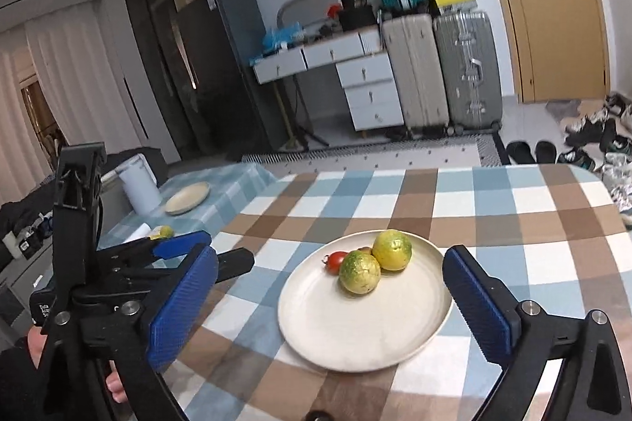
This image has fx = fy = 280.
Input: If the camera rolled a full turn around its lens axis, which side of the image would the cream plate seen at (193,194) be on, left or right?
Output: Left
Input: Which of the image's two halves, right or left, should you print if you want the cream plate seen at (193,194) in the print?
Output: Left
